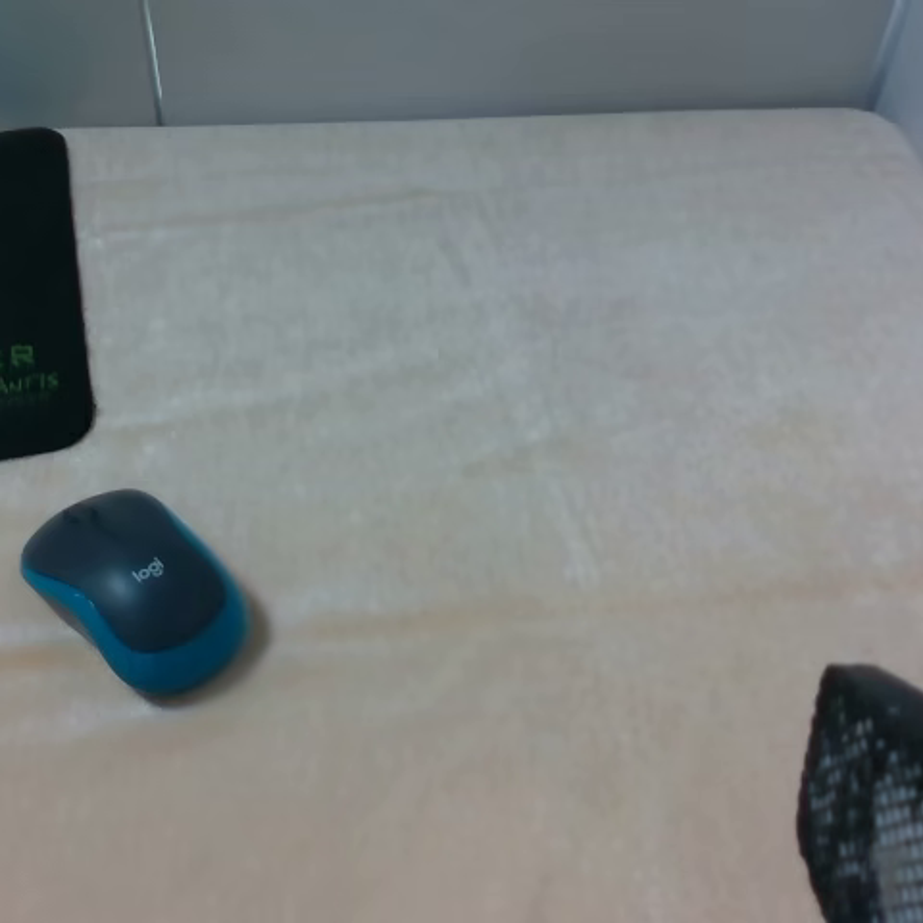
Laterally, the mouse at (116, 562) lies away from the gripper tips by 2.8 in left.
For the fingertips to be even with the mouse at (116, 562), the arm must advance 10.3 in.
